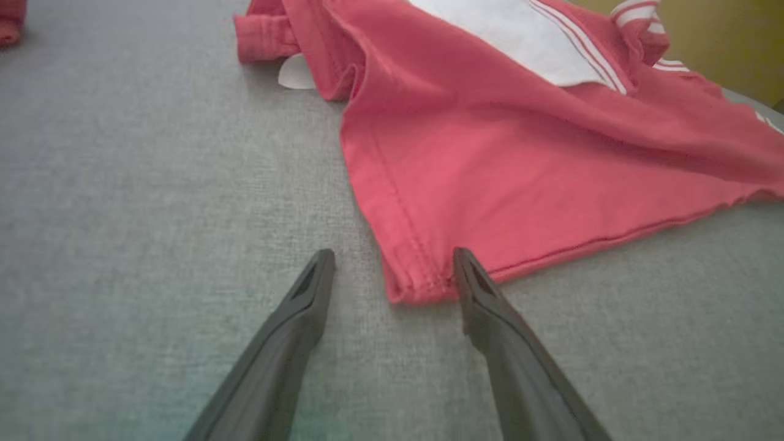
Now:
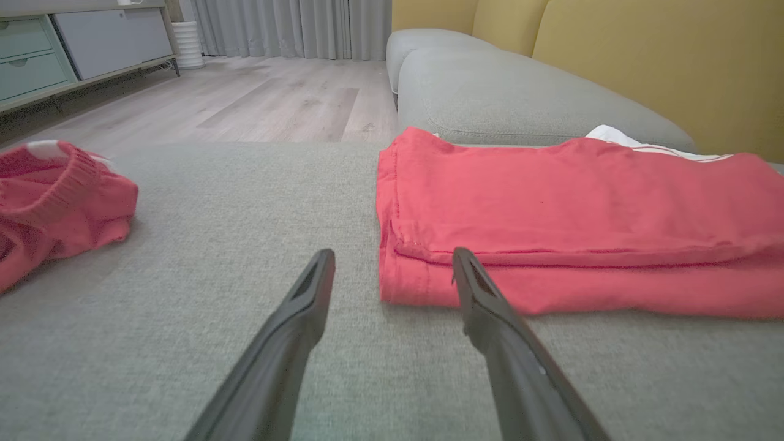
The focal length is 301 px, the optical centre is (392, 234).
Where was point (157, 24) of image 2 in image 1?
out of view
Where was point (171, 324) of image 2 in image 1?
[75, 108]
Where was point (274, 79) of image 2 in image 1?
out of view
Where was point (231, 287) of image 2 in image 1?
[146, 82]
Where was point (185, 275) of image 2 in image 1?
[89, 71]
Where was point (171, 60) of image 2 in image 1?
out of view
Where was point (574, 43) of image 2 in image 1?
out of view
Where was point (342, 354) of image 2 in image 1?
[274, 137]
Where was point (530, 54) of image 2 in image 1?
out of view
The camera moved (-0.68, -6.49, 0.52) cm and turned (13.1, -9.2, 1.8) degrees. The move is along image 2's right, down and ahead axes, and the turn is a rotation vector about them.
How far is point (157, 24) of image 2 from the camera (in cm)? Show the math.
In image 1: out of view, so can't triangulate
Estimated depth: about 205.7 cm
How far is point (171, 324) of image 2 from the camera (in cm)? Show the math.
In image 1: (75, 108)
Lens distortion: too large to triangulate
Estimated depth: about 14.8 cm
